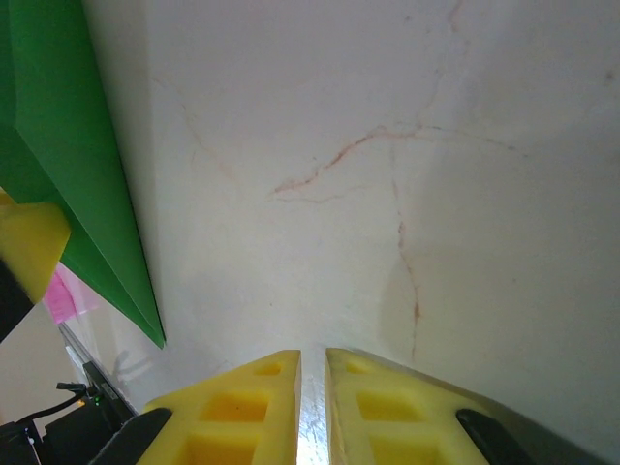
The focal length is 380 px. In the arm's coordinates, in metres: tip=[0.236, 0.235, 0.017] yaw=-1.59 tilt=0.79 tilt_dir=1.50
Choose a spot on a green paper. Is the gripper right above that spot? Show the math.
Green paper: pixel (59, 152)
Spot straight below the gripper: (334, 353)
Gap right in the image ≈ -0.114 m
Gap up in the image ≈ 0.039 m
Image right, in the arm's axes = (cos(yaw), sin(yaw)) = (cos(-1.59), sin(-1.59)) = (-0.019, -1.000)
Image up, in the arm's axes = (-sin(yaw), cos(yaw)) = (1.000, -0.019)
Move = gap right × image right + gap up × image up = -0.114 × (-0.019, -1.000) + 0.039 × (1.000, -0.019) = (0.041, 0.113) m
New position = tip + move = (0.236, 0.235) + (0.041, 0.113) = (0.277, 0.348) m
Length of the move = √(0.041² + 0.113²) = 0.120 m
Lined up (within 0.02 m)? 0.120 ≥ 0.02, so no
